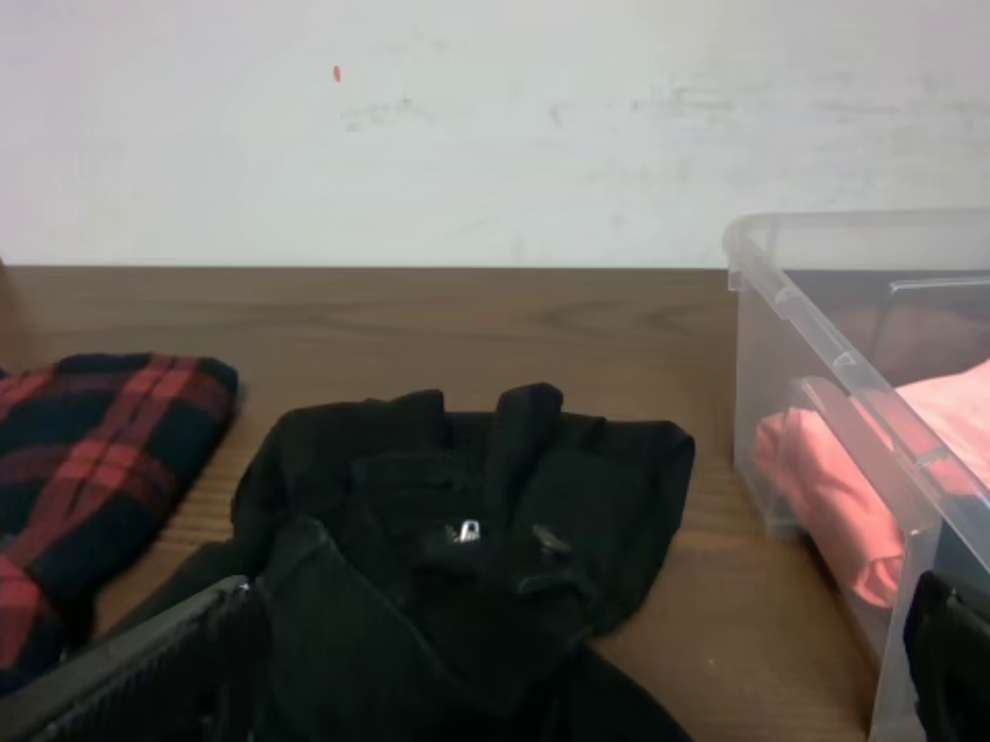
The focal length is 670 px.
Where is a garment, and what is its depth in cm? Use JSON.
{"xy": [436, 621], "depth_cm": 20.7}
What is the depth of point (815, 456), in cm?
28.3
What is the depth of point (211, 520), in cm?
33.5
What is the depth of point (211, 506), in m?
0.34
